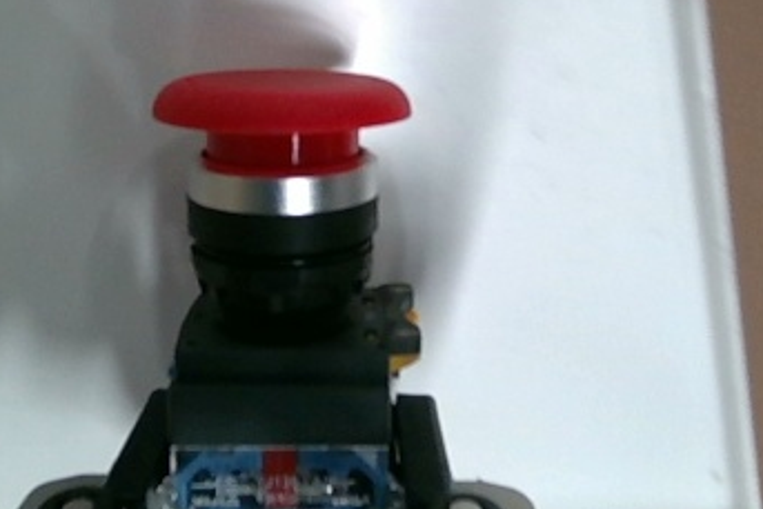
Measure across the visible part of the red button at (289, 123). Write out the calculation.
Actual size: about 3.5 cm
Opposite edges: (167, 123), (388, 123)
Apparent size = 388 - 167 = 221 px
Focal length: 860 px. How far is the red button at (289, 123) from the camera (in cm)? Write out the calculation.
Distance = focal length * actual size / apparent size = 860 * 3.5 / 221 = 13.6 cm
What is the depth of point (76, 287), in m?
0.181
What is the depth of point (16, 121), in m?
0.172
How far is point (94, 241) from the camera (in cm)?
18.0
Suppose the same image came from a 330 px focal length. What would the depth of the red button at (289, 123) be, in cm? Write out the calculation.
Distance = focal length * actual size / apparent size = 330 * 3.5 / 221 = 5.2 cm
